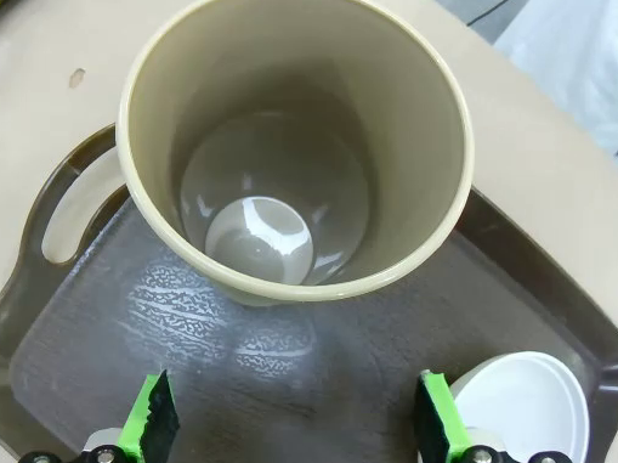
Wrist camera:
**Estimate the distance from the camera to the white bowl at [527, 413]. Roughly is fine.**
25 cm

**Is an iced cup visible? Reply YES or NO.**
NO

